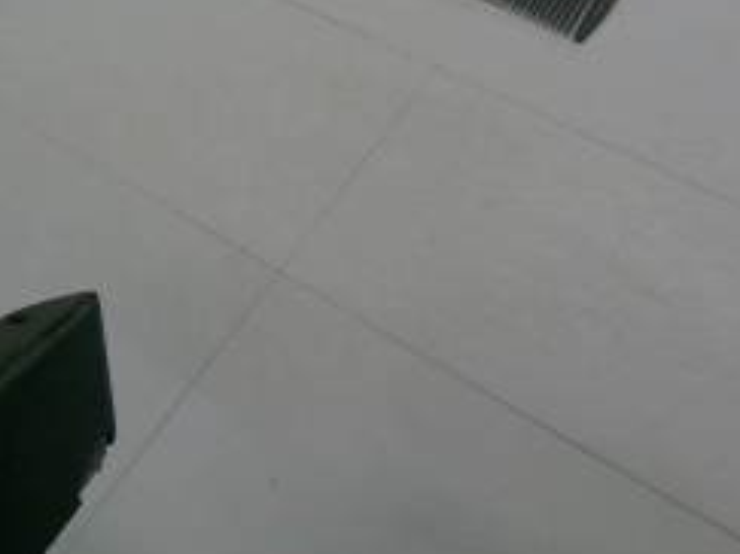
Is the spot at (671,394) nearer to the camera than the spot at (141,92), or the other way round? The spot at (671,394)
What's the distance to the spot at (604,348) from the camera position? Around 18.5 cm
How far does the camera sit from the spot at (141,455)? Around 17.5 cm
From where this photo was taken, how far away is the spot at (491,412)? Around 17.8 cm
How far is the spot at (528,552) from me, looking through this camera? Around 16.2 cm
